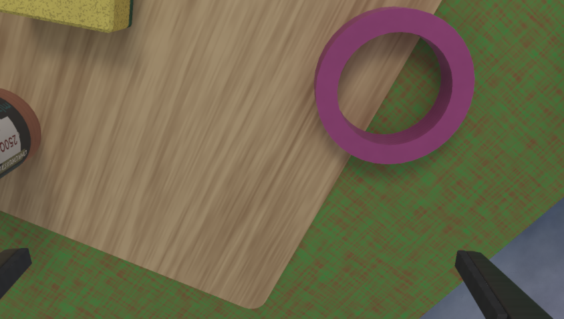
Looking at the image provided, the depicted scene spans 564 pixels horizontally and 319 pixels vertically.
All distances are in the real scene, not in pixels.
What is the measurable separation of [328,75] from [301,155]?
0.071 meters

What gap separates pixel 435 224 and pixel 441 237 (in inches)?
0.52

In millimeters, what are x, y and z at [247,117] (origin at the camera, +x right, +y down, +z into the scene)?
(-25, -31, 329)

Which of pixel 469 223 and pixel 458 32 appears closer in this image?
pixel 458 32

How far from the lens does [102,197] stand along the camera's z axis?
35.4cm

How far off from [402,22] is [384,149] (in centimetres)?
8.5

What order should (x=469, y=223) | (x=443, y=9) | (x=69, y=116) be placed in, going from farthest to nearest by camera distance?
(x=469, y=223) → (x=69, y=116) → (x=443, y=9)

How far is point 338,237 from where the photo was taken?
36.7 cm

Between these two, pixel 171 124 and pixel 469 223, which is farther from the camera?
pixel 469 223

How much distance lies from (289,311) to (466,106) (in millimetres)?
228

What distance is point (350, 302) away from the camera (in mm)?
391

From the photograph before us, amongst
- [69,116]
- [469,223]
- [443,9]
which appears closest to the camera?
[443,9]

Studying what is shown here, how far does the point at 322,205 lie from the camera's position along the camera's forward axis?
357mm

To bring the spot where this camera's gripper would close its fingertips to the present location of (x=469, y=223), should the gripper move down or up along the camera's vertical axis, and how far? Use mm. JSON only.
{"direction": "down", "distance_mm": 28}

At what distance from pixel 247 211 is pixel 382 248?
0.116 m

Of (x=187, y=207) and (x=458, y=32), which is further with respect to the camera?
(x=187, y=207)

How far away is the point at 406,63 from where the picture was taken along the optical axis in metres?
0.315

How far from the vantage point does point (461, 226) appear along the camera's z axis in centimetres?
36.2

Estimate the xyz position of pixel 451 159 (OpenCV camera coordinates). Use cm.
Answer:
(13.0, 0.0, 34.1)

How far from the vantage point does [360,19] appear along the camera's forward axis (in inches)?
11.02

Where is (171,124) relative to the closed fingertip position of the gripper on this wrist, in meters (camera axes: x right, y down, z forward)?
(-0.072, -0.049, 0.223)

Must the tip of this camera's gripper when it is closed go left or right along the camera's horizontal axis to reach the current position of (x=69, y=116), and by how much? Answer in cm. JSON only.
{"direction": "left", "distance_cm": 14.7}

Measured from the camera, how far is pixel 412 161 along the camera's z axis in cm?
34.2

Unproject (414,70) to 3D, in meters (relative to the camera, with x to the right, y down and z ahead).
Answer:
(0.094, -0.063, 0.317)

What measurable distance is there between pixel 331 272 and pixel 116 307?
192 millimetres

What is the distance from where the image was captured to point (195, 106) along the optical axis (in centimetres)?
32.6

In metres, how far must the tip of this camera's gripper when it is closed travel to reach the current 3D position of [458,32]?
0.263
